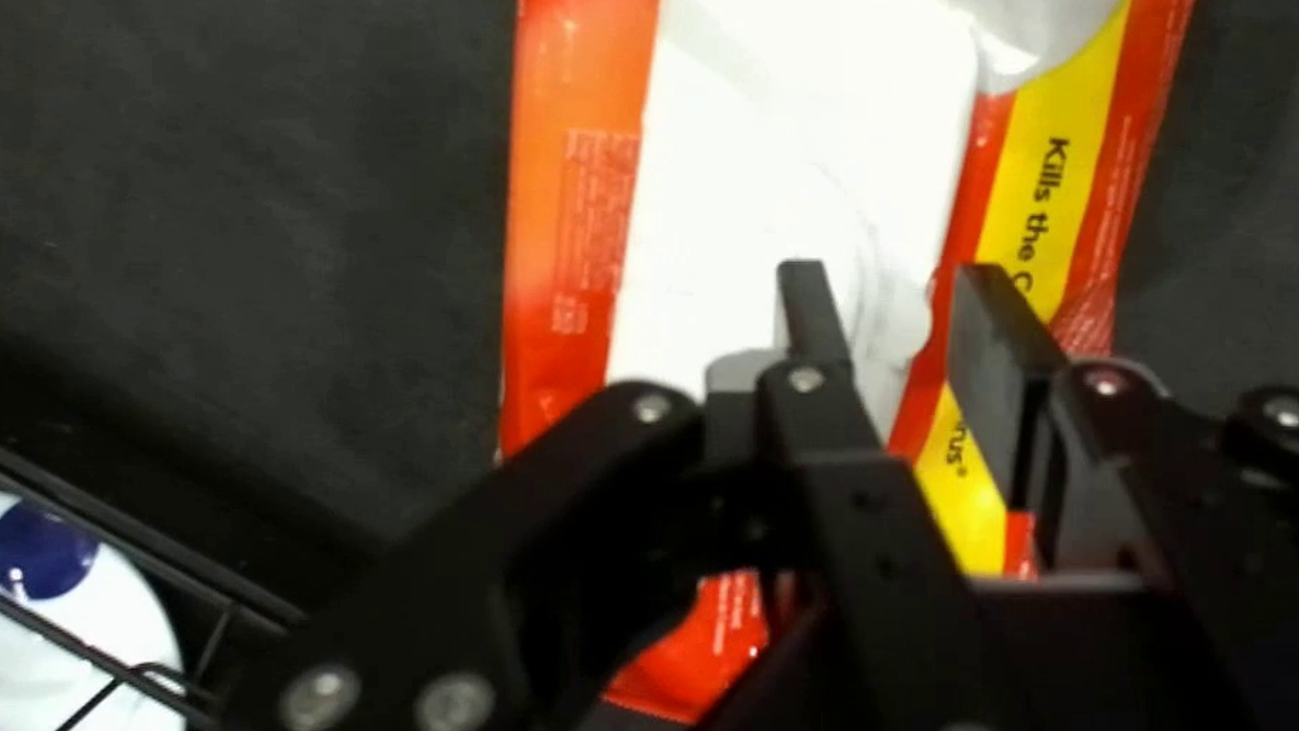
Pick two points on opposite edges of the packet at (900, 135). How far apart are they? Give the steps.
True size ~ 12.7 cm
Edge pixels: (513, 126), (1151, 142)
Apparent size = sqrt((1151 - 513)**2 + (142 - 126)**2) = 638 px
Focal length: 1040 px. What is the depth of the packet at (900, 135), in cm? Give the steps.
Distance = focal length * true size / apparent size = 1040 * 12.7 / 638 = 20.7 cm
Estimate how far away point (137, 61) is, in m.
0.273
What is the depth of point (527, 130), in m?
0.218
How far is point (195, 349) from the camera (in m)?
0.298
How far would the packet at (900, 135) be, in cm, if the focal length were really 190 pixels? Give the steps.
Distance = focal length * true size / apparent size = 190 * 12.7 / 638 = 3.8 cm
